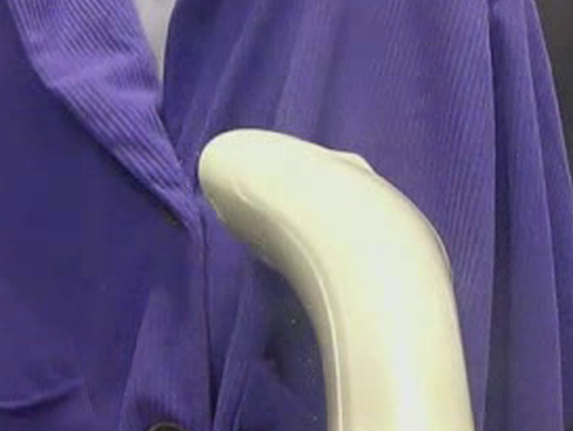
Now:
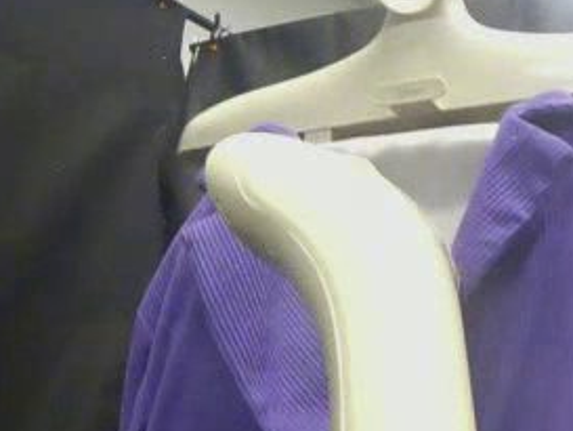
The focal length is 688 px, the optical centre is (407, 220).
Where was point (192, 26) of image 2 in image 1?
out of view
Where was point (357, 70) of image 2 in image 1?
out of view
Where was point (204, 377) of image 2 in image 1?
out of view
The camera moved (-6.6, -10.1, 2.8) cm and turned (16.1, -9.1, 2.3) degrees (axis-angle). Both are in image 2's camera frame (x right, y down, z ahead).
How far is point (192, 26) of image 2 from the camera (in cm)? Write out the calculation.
Match in image 1: out of view, so can't triangulate
Estimated depth ~ 136.5 cm
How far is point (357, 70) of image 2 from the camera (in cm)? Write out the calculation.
Match in image 1: out of view, so can't triangulate
Estimated depth ~ 44.1 cm
